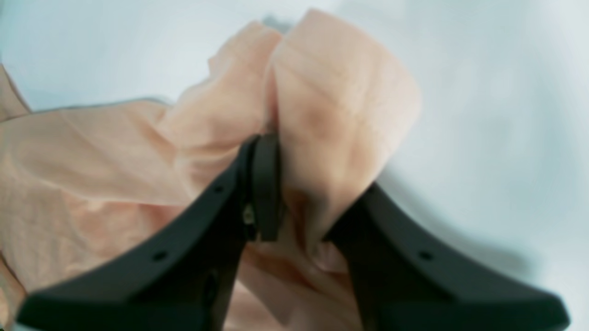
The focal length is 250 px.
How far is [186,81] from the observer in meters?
0.166

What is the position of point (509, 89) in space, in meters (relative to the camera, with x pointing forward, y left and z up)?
(0.122, -0.104, 0.037)

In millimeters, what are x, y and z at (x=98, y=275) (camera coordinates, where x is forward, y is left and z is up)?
(52, 41, -23)

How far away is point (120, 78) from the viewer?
0.181 metres

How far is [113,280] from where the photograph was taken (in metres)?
0.050

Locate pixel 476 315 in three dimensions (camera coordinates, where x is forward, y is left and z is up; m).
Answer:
(0.040, -0.029, -0.024)

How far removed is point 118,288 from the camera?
0.158ft

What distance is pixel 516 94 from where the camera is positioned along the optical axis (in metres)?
0.120

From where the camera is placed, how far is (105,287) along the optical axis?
4.8 cm

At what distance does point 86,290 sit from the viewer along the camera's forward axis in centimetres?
4.8

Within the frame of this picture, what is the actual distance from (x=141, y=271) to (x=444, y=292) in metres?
0.062

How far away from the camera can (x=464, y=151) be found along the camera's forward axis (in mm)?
129

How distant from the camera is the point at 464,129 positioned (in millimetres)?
129
